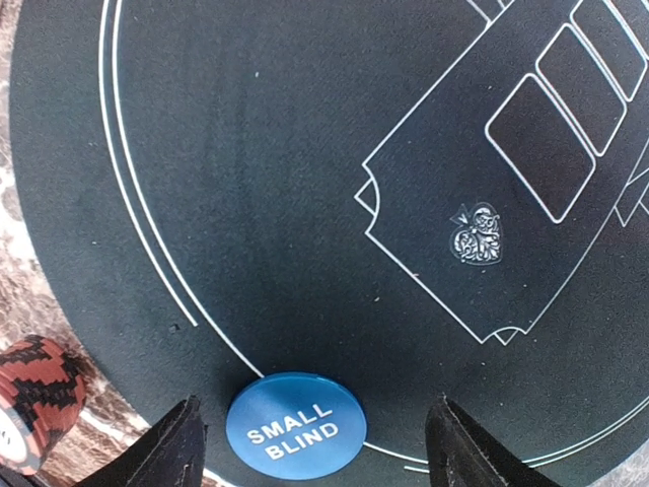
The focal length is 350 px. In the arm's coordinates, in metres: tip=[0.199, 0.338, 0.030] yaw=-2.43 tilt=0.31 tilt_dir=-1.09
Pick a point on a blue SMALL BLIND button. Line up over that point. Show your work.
Blue SMALL BLIND button: at (296, 425)
Spot straight below the gripper: (314, 399)
Error right in the picture ≈ -0.006 m
Error up in the picture ≈ -0.010 m
Picture right, in the arm's axes = (cos(yaw), sin(yaw)) = (cos(-2.43), sin(-2.43)) = (-0.757, -0.653)
Picture up, in the arm's axes = (-sin(yaw), cos(yaw)) = (0.653, -0.757)
Move = error right × picture right + error up × picture up = -0.006 × (-0.757, -0.653) + (-0.010) × (0.653, -0.757) = (-0.002, 0.011) m
Target = tip + move = (0.199, 0.338) + (-0.002, 0.011) = (0.197, 0.349) m
Distance to move = √((-0.002)² + 0.011²) = 0.011 m
Lined up before moving (within 0.02 m)? 0.011 < 0.02, so yes
